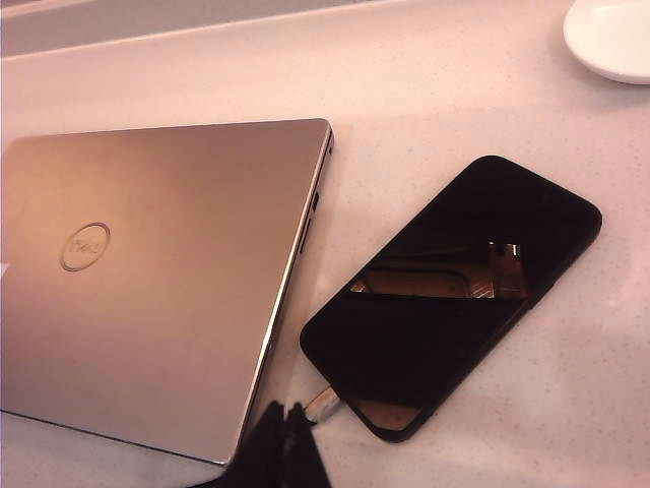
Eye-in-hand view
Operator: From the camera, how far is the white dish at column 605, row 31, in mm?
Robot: 308 millimeters
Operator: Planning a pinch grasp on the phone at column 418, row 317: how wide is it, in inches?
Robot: 3.1 inches
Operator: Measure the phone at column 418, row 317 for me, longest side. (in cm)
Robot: 16.4 centimeters
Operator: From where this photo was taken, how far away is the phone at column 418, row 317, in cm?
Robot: 24.2 centimeters
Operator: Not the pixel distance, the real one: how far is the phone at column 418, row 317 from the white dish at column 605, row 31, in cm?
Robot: 23.6 centimeters
